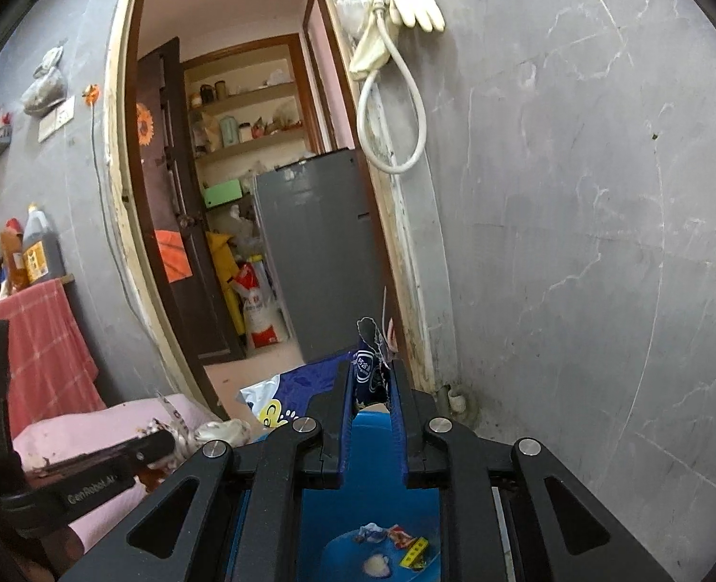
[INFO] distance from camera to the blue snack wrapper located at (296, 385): 16.8 cm.
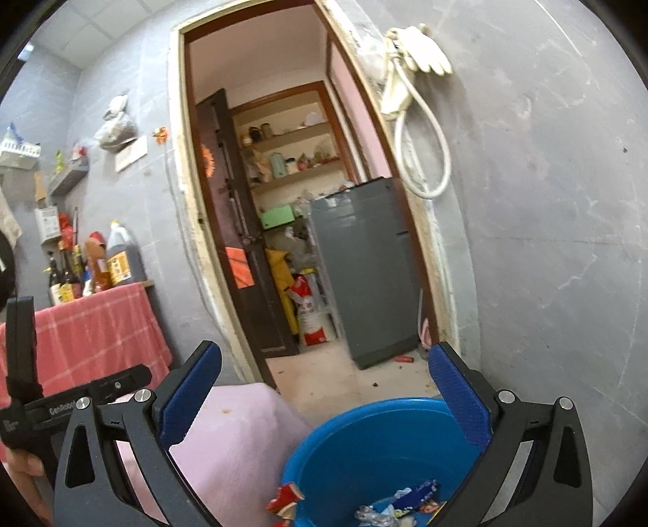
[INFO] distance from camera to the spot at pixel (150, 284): 72.1 cm.
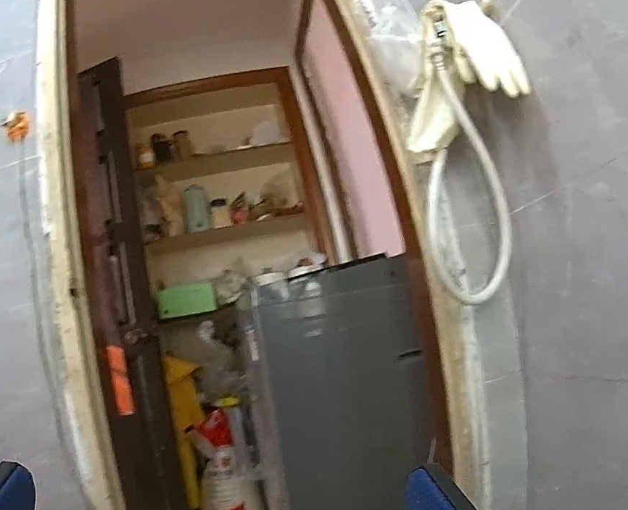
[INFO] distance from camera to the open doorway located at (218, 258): 209.5 cm.
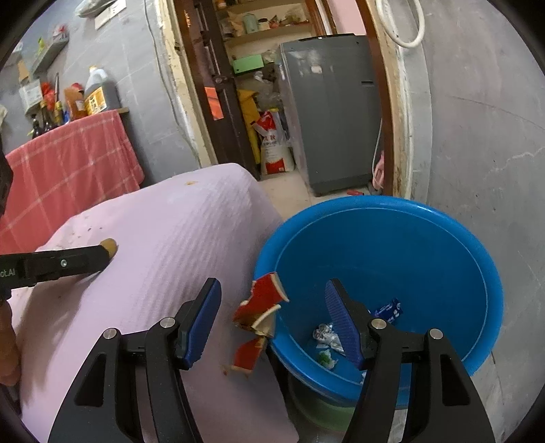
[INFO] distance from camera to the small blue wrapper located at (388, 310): 32.1 cm.
